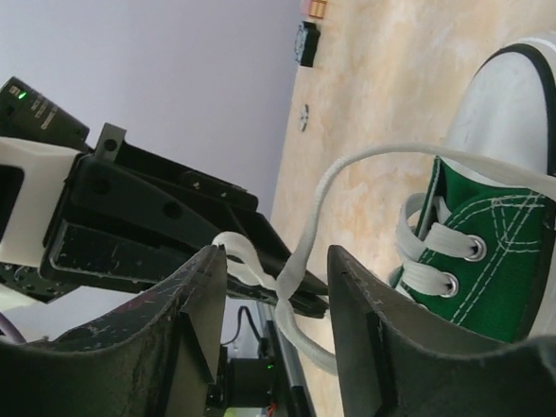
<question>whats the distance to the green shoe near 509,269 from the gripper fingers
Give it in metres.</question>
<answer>0.082</answer>
